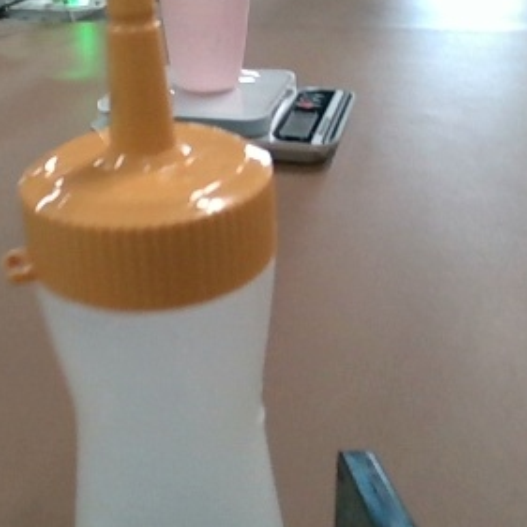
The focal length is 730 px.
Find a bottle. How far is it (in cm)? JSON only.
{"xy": [149, 214], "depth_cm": 13.1}
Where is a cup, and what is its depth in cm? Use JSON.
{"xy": [203, 10], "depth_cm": 56.6}
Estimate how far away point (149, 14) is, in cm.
13.3
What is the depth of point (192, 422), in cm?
15.0
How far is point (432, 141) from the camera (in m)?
0.585
